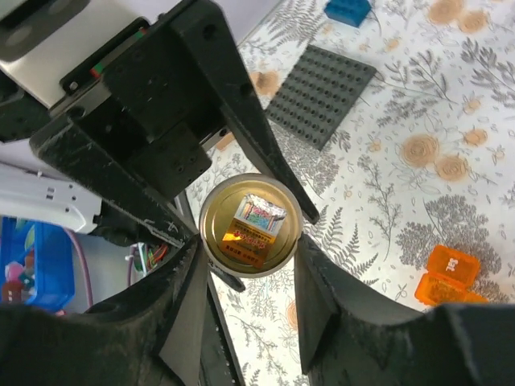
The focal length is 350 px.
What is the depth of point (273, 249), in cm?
13.5
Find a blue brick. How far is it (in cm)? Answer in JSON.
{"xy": [352, 16], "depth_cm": 48.5}
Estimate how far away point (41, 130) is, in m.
0.144
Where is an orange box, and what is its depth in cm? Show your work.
Position in the image: (451, 263)
Endpoints: (448, 277), (459, 251)
Apparent size = sqrt((459 - 448)^2 + (277 - 251)^2) = 28 px
Real size: about 2.6 cm
Depth = focal length * real size / apparent size = 350 * 2.6 / 28 = 32.5 cm
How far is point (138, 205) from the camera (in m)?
0.170
